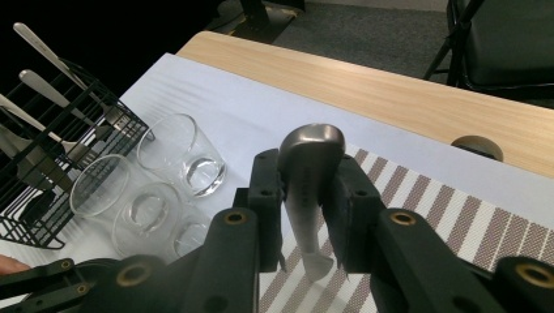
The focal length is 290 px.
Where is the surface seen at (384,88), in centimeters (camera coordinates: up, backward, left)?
(9.1, -38.3, -14.6)

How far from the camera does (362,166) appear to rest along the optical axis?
1.025ft

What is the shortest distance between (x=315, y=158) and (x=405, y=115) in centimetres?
30.8

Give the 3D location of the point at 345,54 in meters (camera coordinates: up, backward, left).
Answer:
(0.488, -1.361, -0.332)

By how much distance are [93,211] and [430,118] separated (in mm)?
402

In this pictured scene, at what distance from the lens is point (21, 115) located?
0.33 m

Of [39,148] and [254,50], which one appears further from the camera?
[254,50]

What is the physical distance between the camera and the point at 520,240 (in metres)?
0.23

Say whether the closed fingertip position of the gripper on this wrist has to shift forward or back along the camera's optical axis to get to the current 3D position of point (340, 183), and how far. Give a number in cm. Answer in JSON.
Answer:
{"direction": "back", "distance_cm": 2.7}

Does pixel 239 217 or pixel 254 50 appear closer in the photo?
pixel 239 217

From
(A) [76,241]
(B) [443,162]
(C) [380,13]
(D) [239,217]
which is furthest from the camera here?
(C) [380,13]

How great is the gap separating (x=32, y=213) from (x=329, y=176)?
1.534 ft

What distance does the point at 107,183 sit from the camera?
0.33 meters

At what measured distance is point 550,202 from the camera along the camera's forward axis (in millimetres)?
242

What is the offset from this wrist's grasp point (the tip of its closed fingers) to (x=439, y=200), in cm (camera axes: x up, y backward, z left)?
(-3.6, -15.7, -14.7)

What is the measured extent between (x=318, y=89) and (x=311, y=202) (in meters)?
0.33

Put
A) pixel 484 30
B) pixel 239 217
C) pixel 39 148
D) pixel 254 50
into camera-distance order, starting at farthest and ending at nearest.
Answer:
pixel 484 30, pixel 254 50, pixel 39 148, pixel 239 217

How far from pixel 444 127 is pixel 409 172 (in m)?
0.09

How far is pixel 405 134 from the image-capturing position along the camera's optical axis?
31.5 centimetres

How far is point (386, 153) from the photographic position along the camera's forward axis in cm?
31.1

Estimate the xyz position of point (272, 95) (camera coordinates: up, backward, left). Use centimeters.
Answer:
(8.6, -41.0, 0.6)

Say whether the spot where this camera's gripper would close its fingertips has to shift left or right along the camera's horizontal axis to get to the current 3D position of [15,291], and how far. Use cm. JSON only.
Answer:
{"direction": "left", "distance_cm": 18.1}

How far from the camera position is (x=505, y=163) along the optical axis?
0.27 meters

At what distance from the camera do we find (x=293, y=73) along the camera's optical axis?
0.45m

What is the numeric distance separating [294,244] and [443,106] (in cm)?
24.4

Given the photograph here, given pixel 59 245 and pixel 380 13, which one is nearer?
pixel 59 245

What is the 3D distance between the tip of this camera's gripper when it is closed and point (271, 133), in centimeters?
26.4
